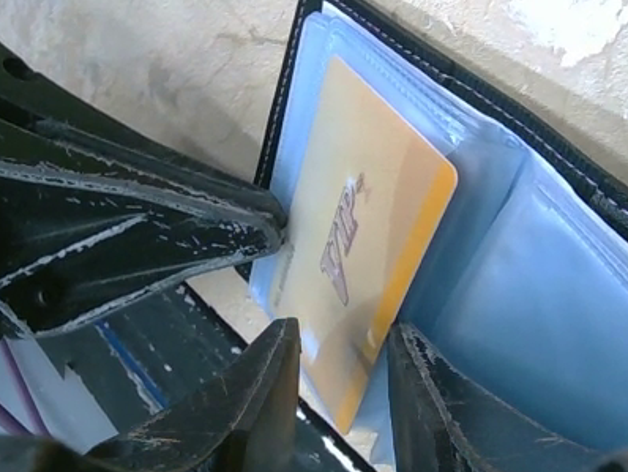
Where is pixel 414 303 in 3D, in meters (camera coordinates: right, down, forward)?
(0.024, 0.016, 0.148)

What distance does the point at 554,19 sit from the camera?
4.89 inches

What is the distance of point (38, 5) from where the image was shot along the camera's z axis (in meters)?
0.306

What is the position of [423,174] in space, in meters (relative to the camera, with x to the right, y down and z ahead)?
(0.024, -0.013, 0.134)

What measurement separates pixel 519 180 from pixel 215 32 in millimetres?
123

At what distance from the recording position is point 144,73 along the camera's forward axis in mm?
245

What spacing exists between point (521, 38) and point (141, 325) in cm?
21.4

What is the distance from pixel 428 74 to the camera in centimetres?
14.2

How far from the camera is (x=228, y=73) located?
20.6 centimetres

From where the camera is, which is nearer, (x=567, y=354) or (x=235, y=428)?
(x=235, y=428)

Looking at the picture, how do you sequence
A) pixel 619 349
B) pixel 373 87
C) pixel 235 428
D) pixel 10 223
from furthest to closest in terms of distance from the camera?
1. pixel 10 223
2. pixel 373 87
3. pixel 619 349
4. pixel 235 428

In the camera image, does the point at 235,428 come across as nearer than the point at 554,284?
Yes

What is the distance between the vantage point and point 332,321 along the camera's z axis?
0.172 m

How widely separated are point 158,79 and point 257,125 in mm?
61

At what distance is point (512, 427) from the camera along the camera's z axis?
80mm

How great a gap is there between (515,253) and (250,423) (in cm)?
7.2

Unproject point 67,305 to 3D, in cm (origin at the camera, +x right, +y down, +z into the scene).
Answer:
(-7.5, 2.1, 19.0)

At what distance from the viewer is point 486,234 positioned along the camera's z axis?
134mm

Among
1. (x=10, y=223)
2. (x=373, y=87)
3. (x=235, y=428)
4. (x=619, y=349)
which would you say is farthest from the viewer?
(x=10, y=223)

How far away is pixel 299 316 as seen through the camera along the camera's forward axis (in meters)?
0.187

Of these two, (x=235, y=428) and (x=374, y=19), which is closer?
(x=235, y=428)

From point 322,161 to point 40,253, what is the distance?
8.3cm
